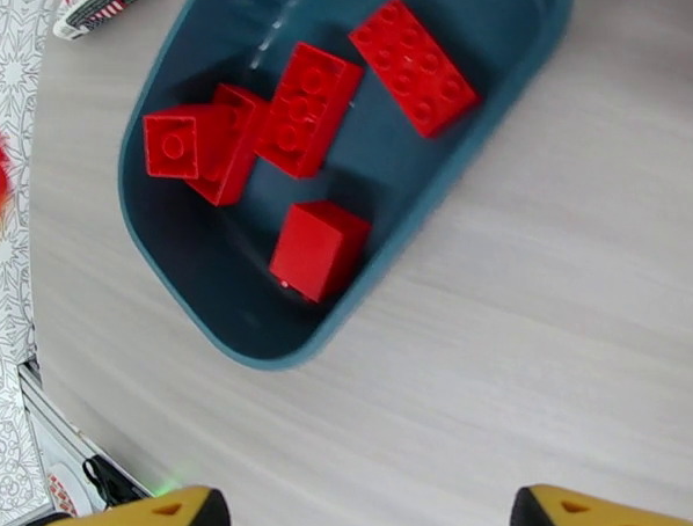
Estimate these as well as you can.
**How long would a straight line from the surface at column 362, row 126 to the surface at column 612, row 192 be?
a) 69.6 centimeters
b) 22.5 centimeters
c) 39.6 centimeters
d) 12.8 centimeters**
d) 12.8 centimeters

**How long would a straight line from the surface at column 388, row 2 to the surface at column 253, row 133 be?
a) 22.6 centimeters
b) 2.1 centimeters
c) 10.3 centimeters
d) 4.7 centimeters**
c) 10.3 centimeters

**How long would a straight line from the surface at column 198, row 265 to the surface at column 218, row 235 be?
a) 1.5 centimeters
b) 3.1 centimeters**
b) 3.1 centimeters

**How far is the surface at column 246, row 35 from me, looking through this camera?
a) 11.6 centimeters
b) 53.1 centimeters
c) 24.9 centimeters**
c) 24.9 centimeters

